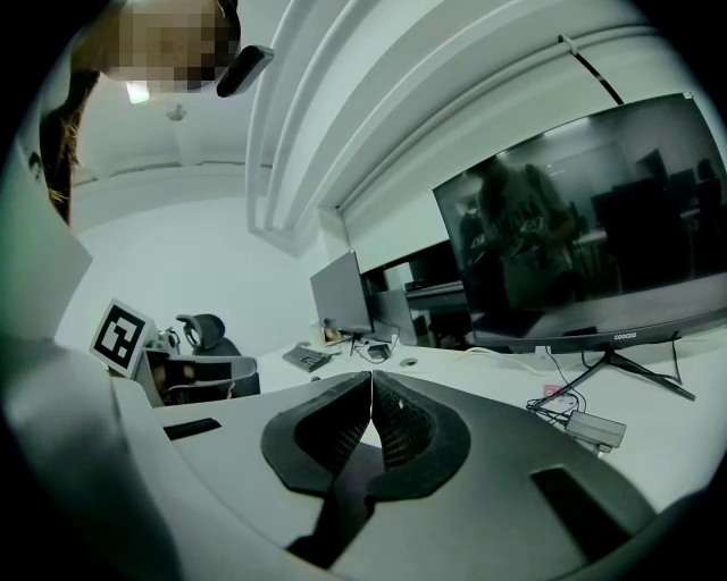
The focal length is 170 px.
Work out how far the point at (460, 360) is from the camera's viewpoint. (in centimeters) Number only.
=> 46.5
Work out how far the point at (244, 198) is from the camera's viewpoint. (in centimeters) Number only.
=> 154.7
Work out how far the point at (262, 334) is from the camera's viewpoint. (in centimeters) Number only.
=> 149.4
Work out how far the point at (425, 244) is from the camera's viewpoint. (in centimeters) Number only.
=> 82.4
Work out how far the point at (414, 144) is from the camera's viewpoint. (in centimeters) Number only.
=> 70.8
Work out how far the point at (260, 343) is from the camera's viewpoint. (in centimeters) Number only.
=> 146.6
